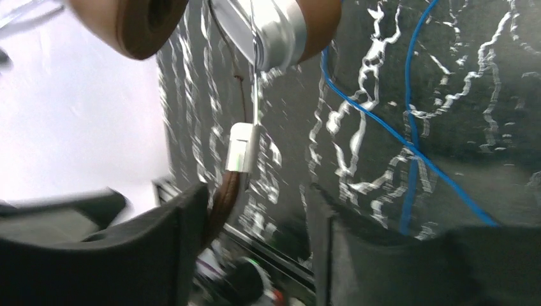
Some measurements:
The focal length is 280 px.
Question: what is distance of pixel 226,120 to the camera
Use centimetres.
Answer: Pixel 226,120 has a depth from the camera of 37.5 centimetres.

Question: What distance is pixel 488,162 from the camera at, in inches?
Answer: Along the camera's viewing axis, pixel 488,162 is 7.3 inches out.

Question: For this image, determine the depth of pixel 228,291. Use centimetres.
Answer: In camera coordinates, pixel 228,291 has a depth of 34.2 centimetres.

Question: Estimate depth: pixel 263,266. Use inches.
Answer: The distance between the lens and pixel 263,266 is 15.2 inches.

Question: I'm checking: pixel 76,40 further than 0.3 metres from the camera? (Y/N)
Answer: Y.

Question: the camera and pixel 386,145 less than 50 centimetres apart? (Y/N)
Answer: Y.

